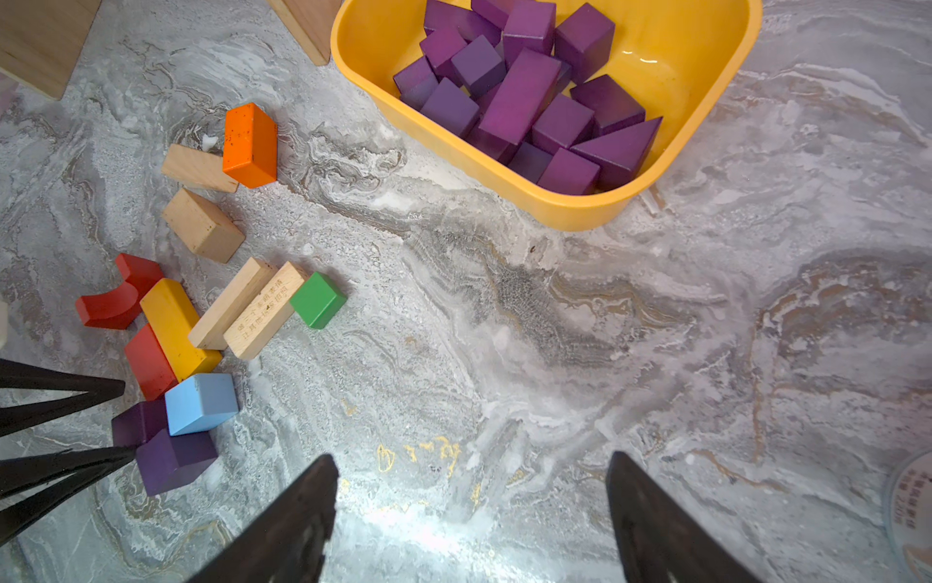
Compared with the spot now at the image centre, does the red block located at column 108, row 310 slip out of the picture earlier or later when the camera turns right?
Earlier.

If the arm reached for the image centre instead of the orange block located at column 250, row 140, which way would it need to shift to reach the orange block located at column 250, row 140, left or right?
Left.

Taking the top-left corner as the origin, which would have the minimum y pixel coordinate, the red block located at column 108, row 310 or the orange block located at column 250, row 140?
The orange block.

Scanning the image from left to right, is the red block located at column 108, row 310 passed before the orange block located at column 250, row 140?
Yes.

